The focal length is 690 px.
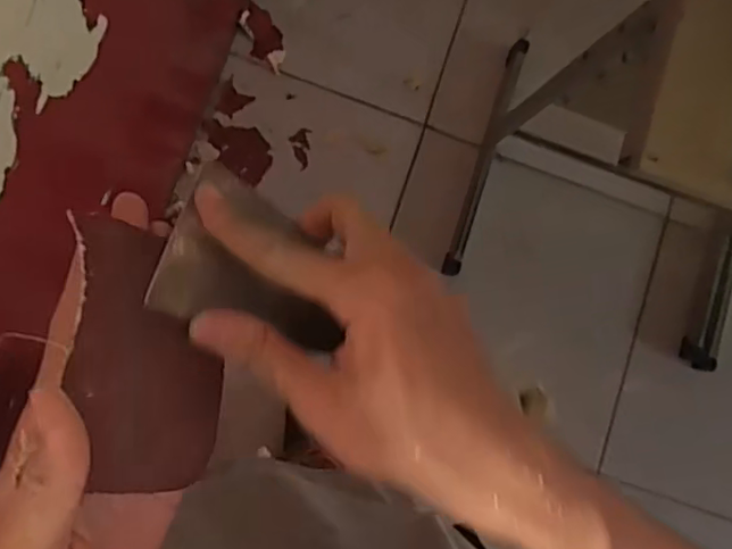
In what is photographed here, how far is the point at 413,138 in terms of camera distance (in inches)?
63.27

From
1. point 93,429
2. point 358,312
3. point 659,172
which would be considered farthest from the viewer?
point 659,172

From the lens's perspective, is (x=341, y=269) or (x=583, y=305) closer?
(x=341, y=269)

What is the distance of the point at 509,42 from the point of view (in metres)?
1.68

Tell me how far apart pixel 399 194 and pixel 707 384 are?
81.0 centimetres

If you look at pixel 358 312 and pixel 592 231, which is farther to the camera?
pixel 592 231

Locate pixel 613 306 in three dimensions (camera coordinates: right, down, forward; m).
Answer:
(0.554, 0.074, 1.644)

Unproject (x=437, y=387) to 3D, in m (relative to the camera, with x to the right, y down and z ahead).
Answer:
(0.026, 0.042, 0.262)

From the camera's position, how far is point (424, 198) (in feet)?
5.25

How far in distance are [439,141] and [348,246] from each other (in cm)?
137.0

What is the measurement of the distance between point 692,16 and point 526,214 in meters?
0.69

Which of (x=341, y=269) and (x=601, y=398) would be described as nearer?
(x=341, y=269)

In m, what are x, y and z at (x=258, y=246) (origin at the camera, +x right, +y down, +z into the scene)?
(-0.042, -0.011, 0.267)

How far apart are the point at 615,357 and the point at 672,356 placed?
0.13m

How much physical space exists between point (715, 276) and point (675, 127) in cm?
85.7

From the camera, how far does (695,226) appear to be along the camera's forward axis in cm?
161.2

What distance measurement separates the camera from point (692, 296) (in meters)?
1.65

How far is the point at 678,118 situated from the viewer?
0.90 metres

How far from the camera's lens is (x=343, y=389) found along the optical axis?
0.25 metres

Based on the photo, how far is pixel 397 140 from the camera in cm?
159.4

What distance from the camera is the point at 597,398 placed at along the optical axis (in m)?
1.63

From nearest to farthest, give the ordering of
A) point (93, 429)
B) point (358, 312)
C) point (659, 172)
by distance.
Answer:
1. point (93, 429)
2. point (358, 312)
3. point (659, 172)
